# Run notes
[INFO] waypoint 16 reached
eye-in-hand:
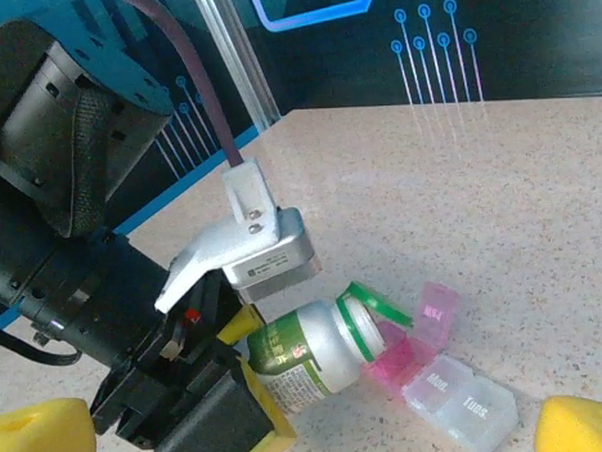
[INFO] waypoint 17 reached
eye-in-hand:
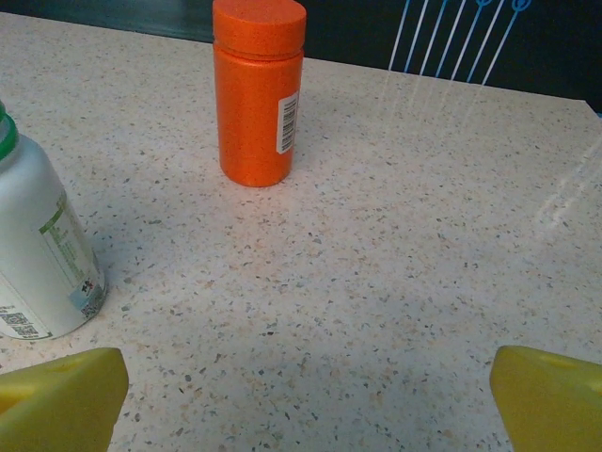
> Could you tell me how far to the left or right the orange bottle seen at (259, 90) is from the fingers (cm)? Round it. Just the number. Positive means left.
3
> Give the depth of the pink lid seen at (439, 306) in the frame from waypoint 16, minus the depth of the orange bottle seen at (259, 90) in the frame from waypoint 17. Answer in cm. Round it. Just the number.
13
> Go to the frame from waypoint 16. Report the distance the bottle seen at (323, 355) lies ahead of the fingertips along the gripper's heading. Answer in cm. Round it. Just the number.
13
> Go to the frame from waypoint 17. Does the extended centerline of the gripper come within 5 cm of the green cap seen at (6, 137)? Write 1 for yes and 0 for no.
0
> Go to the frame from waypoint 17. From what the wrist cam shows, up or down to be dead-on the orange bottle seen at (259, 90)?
up
